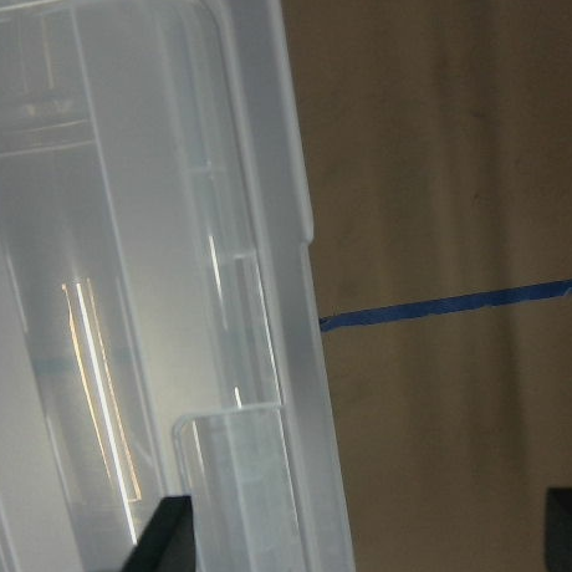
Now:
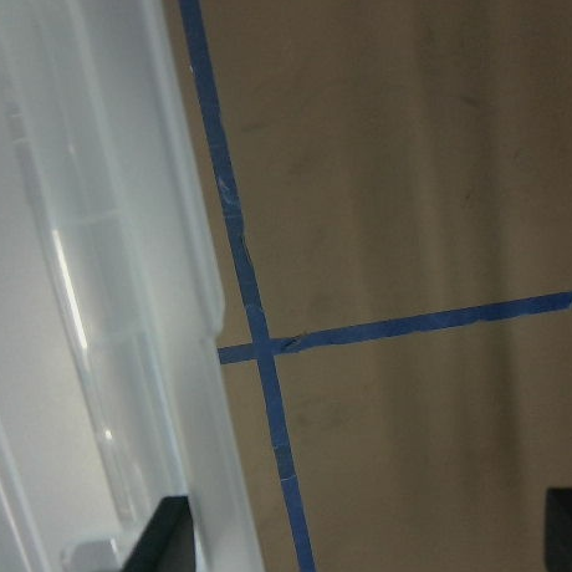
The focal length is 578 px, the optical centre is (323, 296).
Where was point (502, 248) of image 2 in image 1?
[506, 241]
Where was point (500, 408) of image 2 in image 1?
[505, 385]
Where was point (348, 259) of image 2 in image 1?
[373, 249]
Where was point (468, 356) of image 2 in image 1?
[476, 337]
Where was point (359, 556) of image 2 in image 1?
[378, 524]
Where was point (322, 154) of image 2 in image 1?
[352, 158]
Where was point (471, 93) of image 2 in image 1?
[479, 109]
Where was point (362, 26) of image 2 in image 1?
[388, 52]
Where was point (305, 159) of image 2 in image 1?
[337, 162]
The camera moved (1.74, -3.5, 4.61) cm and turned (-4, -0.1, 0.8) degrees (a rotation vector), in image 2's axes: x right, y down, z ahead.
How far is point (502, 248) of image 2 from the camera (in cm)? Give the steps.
Same point in image 1: (506, 241)
Lens distortion: small
With the camera's turn undone = (506, 241) rotated by (4, 0.1, -0.8) degrees = (508, 197)
Shift in y = 197 - 248 = -51 px
Pixels from centre = 197 - 296 = -99 px
Depth = (focal length · move down - pixels from centre · move ahead) / shift = (578 · (-3.5) - (-99) · 4.61) / (-51) = (-2023 - (-456.39)) / (-51) = -1566.61 / (-51) = 30.7 cm
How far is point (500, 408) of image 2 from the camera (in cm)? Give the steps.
Same point in image 1: (505, 385)
Lens distortion: small
With the camera's turn undone = (505, 385) rotated by (4, 0.1, -0.8) degrees = (506, 342)
Shift in y = 342 - 408 = -66 px
Pixels from centre = 342 - 296 = 46 px
Depth = (focal length · move down - pixels from centre · move ahead) / shift = (578 · (-3.5) - 46 · 4.61) / (-66) = (-2023 - 212.06) / (-66) = -2235.06 / (-66) = 33.9 cm
